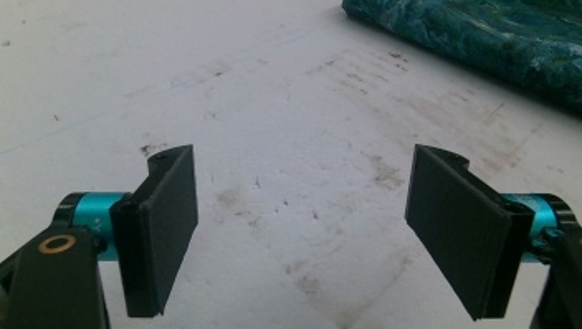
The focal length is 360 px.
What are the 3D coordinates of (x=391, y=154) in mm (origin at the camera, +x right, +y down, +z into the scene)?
(50, -5, 184)

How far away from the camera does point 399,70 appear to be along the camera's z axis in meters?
0.243

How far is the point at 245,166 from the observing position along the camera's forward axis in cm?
17.1

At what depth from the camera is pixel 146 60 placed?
0.231 m

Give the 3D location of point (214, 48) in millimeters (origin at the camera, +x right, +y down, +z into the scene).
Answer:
(-54, -81, 247)

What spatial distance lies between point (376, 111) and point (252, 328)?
0.138 meters

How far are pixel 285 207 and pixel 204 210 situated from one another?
0.035m

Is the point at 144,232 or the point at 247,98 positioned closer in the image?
the point at 144,232

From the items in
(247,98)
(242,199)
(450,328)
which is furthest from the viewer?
(247,98)

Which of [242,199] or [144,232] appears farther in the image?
[242,199]

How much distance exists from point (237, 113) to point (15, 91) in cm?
13.0

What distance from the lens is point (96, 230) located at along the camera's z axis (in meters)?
0.076

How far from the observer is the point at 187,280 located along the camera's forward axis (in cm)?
12.9

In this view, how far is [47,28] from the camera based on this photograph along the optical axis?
9.88 inches

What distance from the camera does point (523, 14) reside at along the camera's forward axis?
314 millimetres

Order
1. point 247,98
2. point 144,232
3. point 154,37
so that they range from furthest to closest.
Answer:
point 154,37, point 247,98, point 144,232

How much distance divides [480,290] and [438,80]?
18.7 cm

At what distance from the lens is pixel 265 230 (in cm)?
14.7

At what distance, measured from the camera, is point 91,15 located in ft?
0.889

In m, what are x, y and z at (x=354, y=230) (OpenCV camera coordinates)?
(0.026, 0.028, 0.151)

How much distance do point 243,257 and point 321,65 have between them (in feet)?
0.487

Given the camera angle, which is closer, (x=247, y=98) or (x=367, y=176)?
(x=367, y=176)

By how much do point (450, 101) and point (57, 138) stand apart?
22.1 cm
